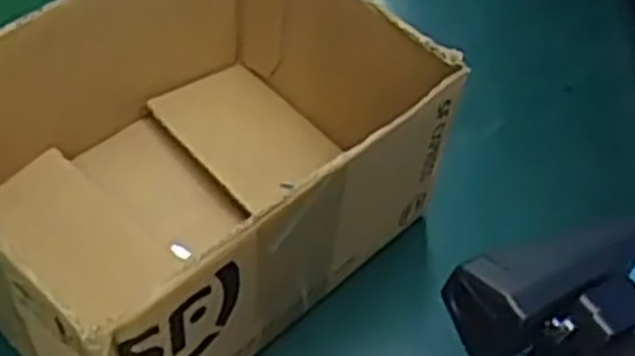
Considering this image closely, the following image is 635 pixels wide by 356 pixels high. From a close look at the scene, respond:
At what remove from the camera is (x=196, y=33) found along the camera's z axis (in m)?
0.474

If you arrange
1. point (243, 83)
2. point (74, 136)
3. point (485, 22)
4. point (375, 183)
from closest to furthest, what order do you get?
1. point (375, 183)
2. point (74, 136)
3. point (243, 83)
4. point (485, 22)

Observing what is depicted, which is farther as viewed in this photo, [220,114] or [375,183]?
[220,114]

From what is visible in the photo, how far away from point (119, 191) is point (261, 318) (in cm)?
10.9

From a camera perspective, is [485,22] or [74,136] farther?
[485,22]

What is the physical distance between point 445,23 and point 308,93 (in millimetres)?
138

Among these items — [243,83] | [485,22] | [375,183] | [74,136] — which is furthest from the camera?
[485,22]

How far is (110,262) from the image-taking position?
16.15 inches

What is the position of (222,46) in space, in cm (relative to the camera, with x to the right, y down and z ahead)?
(-5.3, -7.4, 49.4)

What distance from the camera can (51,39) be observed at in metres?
0.391

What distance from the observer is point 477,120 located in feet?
1.668

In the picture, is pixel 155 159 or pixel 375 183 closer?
pixel 375 183

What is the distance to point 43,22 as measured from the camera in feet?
1.247

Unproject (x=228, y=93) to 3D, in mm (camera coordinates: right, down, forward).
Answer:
(-49, -46, 483)

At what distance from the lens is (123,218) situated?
1.382 ft

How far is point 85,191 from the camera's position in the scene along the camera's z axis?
16.55 inches

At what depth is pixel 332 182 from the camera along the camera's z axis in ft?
1.090

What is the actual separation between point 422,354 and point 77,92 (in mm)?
205

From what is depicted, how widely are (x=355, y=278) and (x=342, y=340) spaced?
0.109 ft

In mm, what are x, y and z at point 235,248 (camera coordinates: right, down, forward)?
(-29, 25, 308)

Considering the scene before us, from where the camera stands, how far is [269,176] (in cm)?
43.9

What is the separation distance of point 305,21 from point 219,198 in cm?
9.9

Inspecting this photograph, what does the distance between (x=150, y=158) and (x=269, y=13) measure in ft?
0.322
